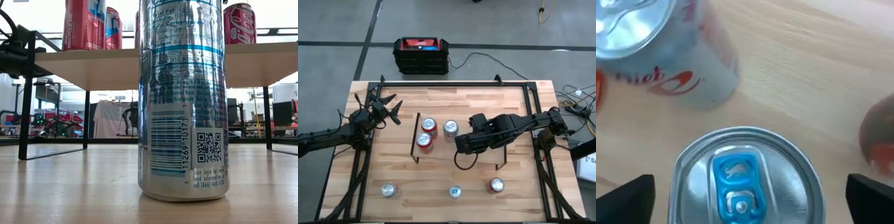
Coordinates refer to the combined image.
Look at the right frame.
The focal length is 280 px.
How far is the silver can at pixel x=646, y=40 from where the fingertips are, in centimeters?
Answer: 7.3 centimeters
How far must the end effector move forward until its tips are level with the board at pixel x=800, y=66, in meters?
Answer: 0.128 meters
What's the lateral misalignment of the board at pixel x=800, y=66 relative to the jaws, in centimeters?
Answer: right 4.3 centimeters
